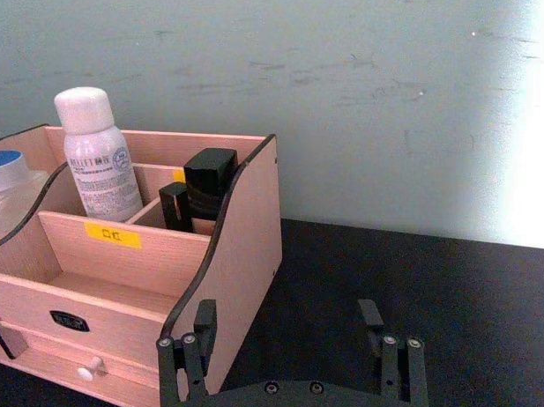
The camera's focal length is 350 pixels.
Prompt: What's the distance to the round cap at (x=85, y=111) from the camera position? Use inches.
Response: 9

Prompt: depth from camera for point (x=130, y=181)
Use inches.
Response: 11

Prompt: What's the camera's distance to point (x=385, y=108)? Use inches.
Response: 14

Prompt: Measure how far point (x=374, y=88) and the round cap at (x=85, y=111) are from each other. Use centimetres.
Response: 26

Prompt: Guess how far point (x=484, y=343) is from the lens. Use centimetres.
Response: 26

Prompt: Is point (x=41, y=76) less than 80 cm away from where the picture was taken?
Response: yes

